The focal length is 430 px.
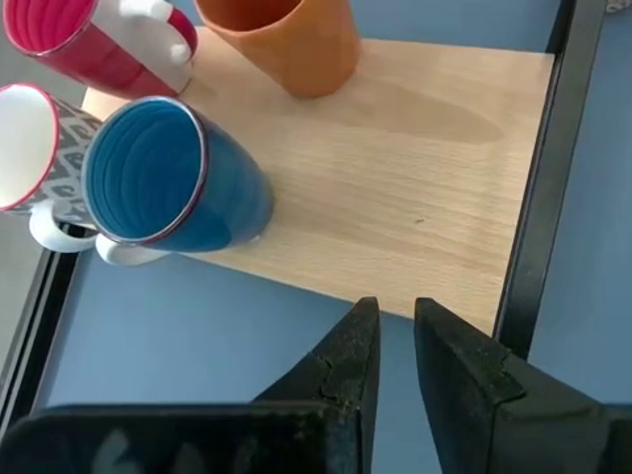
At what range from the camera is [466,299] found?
271mm

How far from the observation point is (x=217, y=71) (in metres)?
0.37

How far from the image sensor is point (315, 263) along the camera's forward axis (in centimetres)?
31.4

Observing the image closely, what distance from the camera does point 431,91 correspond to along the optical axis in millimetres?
301

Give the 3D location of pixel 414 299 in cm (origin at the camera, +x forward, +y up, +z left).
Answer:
(28.4, -4.2, -6.7)

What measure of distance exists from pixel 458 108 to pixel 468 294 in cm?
12.9

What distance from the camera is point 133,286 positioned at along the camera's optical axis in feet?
1.42

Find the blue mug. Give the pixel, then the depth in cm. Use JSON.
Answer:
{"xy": [170, 178], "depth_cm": 31.4}

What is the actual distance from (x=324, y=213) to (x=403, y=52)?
0.441 feet

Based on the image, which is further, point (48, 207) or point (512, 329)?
point (48, 207)

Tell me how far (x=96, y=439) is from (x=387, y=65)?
323mm

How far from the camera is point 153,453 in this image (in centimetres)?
3.7

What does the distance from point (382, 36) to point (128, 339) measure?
0.37 metres

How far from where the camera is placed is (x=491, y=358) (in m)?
0.07

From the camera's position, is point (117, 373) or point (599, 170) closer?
point (599, 170)

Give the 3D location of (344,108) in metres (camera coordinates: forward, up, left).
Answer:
(0.323, 0.097, -0.022)

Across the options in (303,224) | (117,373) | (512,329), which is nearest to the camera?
(512,329)

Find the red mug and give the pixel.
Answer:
[65,38]

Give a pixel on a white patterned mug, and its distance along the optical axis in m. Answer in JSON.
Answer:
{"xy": [12, 150], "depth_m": 0.310}

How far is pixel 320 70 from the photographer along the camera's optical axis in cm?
29.8
